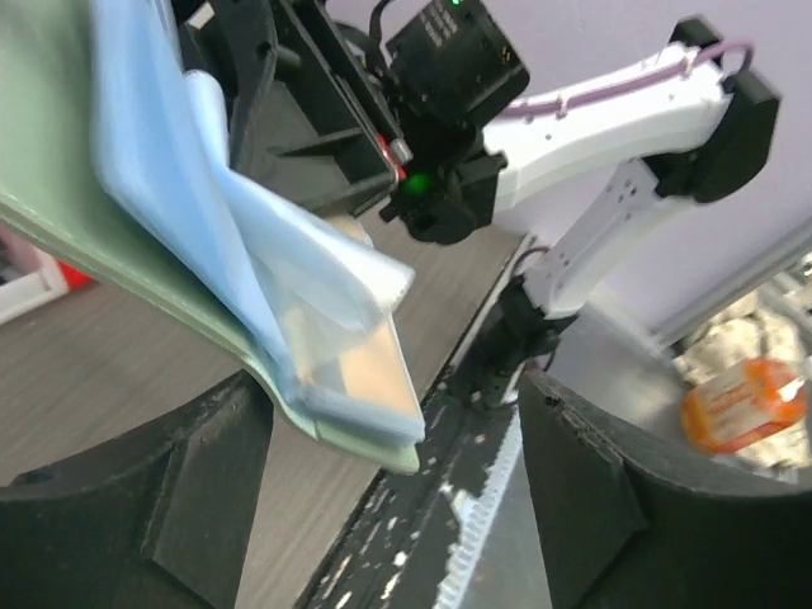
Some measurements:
In 3D, how far are the fingertips from the green cover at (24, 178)?
A) 14.7 cm
B) 22.6 cm
C) 9.6 cm

C)

